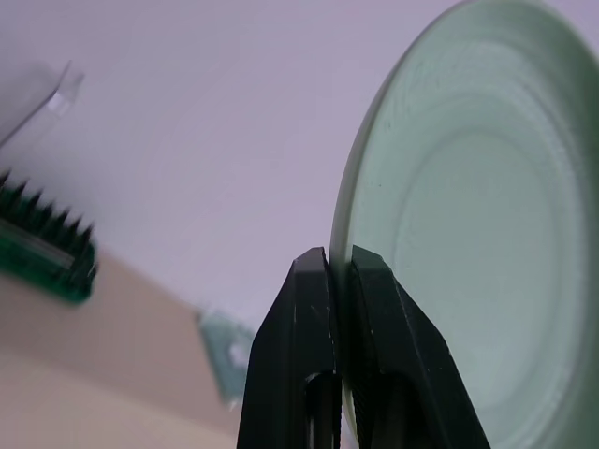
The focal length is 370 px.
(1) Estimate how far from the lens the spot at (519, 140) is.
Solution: 6.2in.
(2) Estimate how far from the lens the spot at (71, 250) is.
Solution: 14.8in.
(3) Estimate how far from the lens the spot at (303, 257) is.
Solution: 3.4in.
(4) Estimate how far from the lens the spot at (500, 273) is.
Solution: 5.9in.
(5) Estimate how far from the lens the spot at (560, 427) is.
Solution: 6.0in.
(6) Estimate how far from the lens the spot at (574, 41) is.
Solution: 5.8in.
